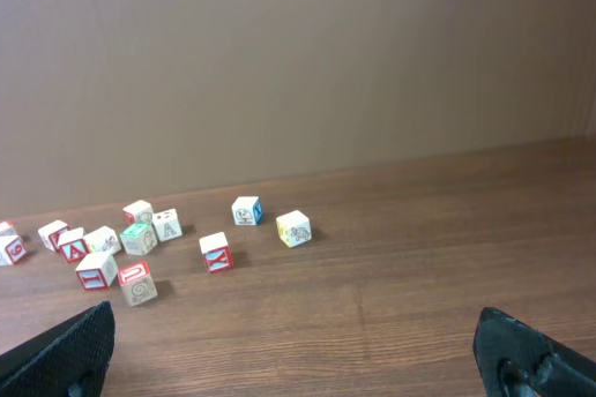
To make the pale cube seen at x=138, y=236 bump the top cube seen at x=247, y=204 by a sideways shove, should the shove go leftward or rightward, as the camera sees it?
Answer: rightward
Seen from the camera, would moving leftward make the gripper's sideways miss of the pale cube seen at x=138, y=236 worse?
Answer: no
